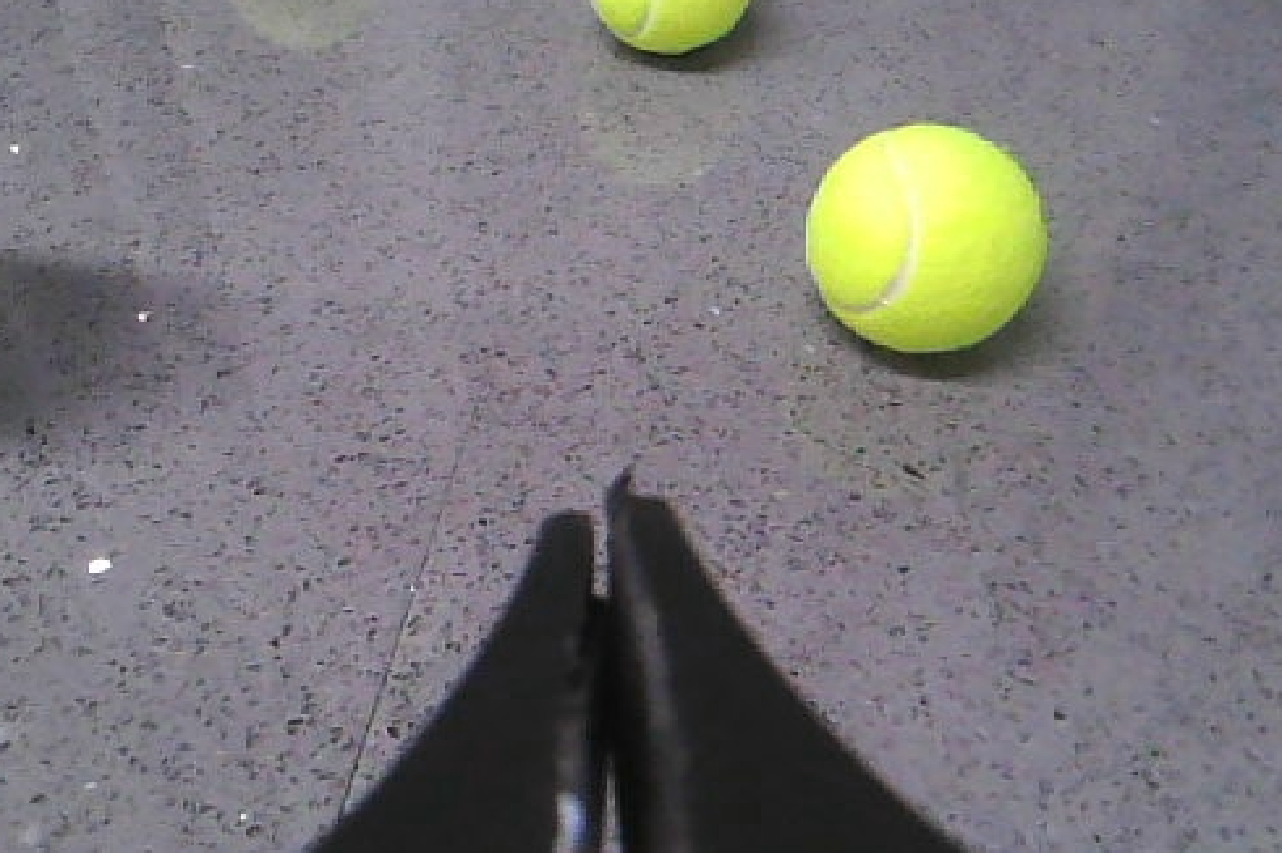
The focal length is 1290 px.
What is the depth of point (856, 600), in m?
0.320
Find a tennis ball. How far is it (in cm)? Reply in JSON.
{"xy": [927, 234], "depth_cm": 35.2}
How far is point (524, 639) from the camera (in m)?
0.089
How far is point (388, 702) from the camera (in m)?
0.295
